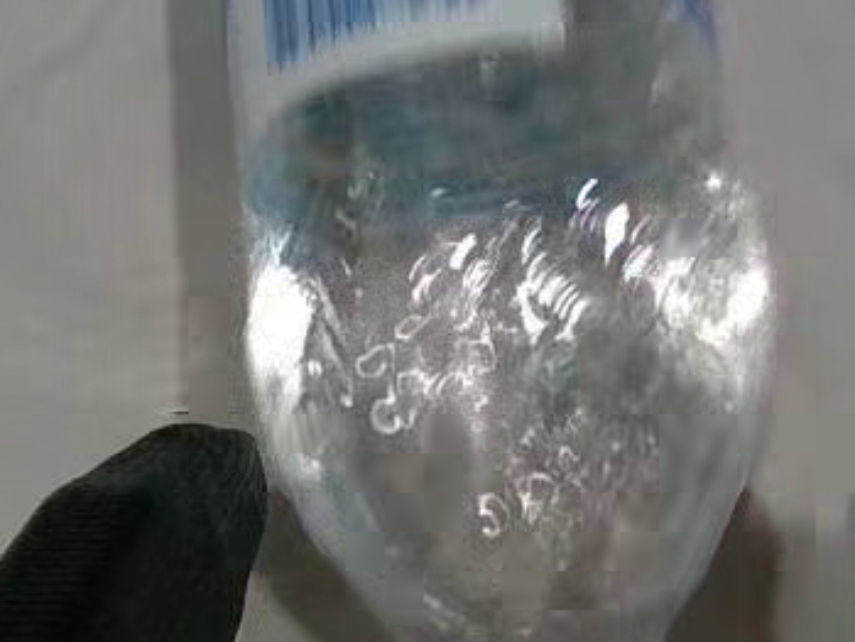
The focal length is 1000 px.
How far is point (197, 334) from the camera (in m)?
0.131
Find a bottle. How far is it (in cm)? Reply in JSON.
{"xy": [510, 283], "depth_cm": 9.5}
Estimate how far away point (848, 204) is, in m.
0.143
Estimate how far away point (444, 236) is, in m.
0.096
